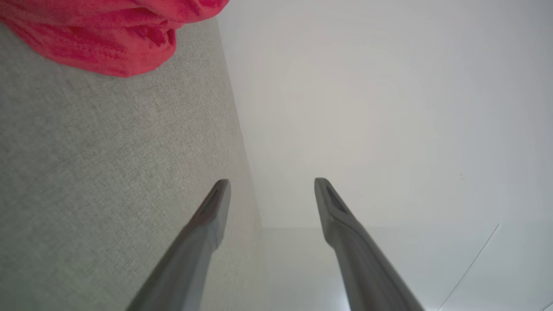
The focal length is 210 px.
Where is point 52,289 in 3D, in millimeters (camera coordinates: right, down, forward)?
(-117, 73, 102)

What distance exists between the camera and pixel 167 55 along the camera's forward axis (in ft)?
0.565

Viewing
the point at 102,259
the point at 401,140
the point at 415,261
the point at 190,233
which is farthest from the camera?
the point at 415,261

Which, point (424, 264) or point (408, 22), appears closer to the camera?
point (408, 22)

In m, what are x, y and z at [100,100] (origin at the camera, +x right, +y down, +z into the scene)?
(-0.109, -0.031, 0.128)

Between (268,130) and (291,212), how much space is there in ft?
1.173

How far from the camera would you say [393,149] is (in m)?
0.598

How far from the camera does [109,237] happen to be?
0.433ft

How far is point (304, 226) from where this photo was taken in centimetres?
84.0

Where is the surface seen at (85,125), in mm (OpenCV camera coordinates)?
(-110, -14, 119)

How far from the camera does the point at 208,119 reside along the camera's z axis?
26.3cm

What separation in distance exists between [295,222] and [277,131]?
413mm

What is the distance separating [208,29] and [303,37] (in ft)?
0.812

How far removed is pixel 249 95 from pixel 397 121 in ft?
1.300

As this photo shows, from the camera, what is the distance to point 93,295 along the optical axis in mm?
121

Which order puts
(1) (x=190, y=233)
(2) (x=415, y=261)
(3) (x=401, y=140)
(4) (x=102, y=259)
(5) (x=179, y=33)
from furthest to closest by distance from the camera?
1. (2) (x=415, y=261)
2. (3) (x=401, y=140)
3. (5) (x=179, y=33)
4. (4) (x=102, y=259)
5. (1) (x=190, y=233)

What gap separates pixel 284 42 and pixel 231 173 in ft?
1.096

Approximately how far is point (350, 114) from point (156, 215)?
1.672ft

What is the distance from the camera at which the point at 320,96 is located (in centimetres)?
54.0

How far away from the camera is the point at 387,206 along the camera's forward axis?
2.332ft

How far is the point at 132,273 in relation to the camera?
5.78 inches

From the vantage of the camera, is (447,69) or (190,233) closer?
(190,233)

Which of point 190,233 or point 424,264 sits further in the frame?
point 424,264
